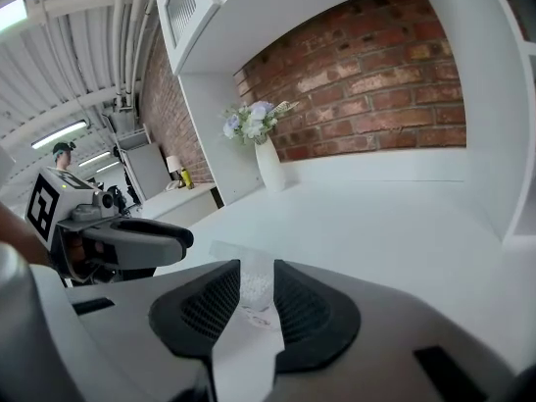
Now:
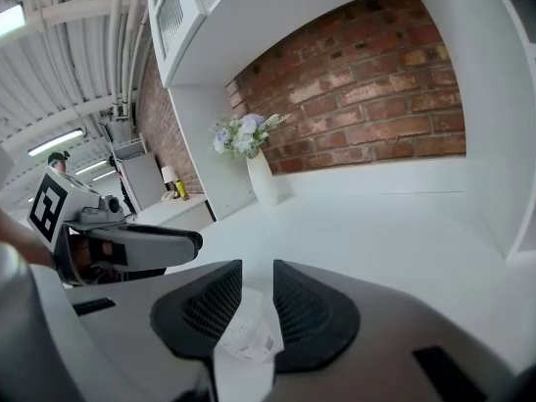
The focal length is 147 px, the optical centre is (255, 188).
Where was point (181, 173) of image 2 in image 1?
[186, 162]
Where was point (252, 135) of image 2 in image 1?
[261, 121]
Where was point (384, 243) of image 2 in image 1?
[387, 223]
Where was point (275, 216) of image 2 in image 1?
[283, 200]
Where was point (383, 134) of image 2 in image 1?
[388, 124]
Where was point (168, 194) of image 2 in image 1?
[172, 184]
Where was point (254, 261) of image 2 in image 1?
[264, 240]
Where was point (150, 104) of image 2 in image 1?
[154, 94]
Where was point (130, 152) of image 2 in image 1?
[134, 143]
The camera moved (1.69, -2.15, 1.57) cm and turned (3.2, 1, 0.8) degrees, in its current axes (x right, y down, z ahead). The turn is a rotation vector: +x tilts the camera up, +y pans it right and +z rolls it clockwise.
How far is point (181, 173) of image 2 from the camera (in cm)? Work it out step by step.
Match in image 1: (186, 162)
Lens distortion: small
With the camera's turn undone = (186, 162) rotated by (-3.2, -1, -0.8) degrees = (183, 171)
Disparity in x = 183 - 181 = 2 px, too small to triangulate
Depth ~ 159.4 cm
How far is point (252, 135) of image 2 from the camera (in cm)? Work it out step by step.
Match in image 1: (261, 121)
Lens distortion: small
With the camera's turn undone = (261, 121) rotated by (-3.2, -1, -0.8) degrees = (257, 131)
Disparity in x = 257 - 252 = 5 px, too small to triangulate
Depth ~ 39.7 cm
